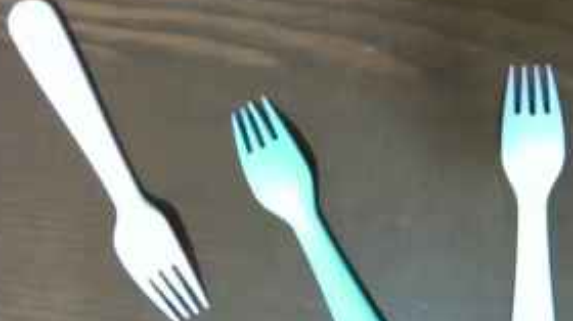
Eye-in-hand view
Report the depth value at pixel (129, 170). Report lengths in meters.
0.319 meters.

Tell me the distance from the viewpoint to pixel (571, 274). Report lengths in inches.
10.3 inches.

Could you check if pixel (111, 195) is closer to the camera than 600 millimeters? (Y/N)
Y.

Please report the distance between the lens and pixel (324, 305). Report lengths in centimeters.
28.9 centimeters.

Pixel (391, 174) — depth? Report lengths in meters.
0.287 meters.

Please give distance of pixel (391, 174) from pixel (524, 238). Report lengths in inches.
2.5 inches.

